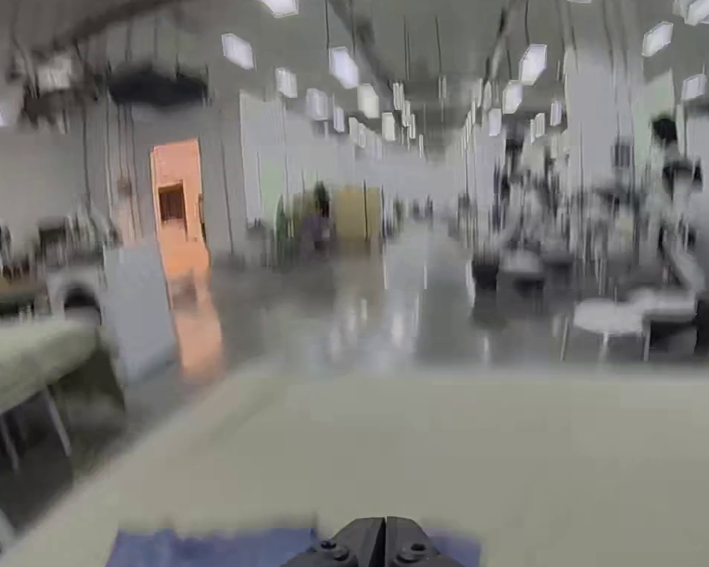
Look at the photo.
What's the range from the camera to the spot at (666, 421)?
69 centimetres
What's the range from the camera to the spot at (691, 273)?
220 centimetres
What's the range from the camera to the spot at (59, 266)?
227 centimetres
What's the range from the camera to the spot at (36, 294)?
233 centimetres
